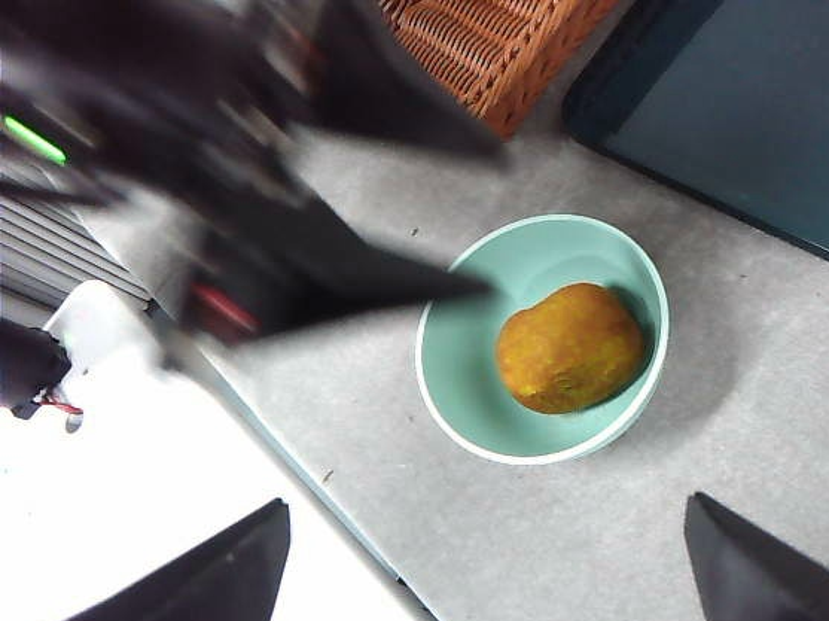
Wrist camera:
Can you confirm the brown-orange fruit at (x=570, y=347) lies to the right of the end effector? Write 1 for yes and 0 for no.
1

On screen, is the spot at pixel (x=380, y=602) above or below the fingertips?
below

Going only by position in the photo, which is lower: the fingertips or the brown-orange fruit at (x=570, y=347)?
the fingertips

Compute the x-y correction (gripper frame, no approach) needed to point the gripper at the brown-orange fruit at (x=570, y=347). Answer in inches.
right 1.5 in / down 1.4 in

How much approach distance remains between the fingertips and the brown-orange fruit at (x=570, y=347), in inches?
~7.1 in

